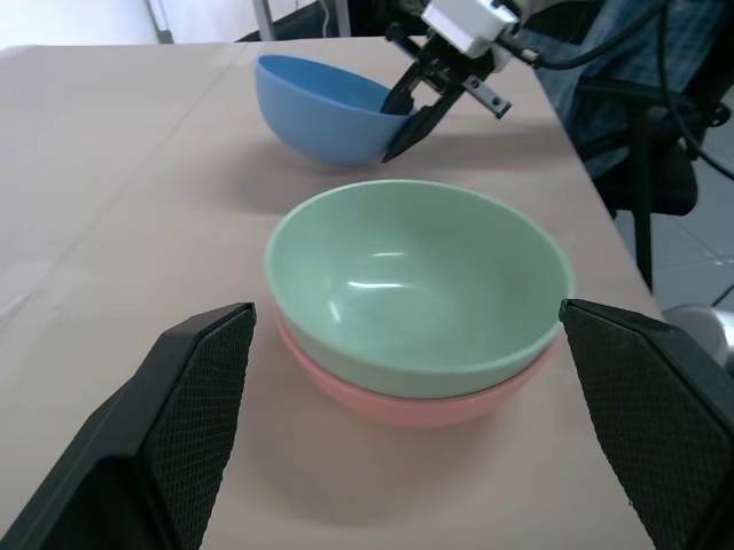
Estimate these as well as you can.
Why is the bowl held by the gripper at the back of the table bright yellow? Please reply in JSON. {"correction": "The bowl held by the gripper at the back is blue, not bright yellow."}
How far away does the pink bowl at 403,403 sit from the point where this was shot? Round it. 17 centimetres
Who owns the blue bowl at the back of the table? I can't tell from the photo who owns the blue bowl.
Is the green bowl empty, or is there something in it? The green bowl is empty.
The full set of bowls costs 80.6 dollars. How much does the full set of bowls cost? 80.6 dollars
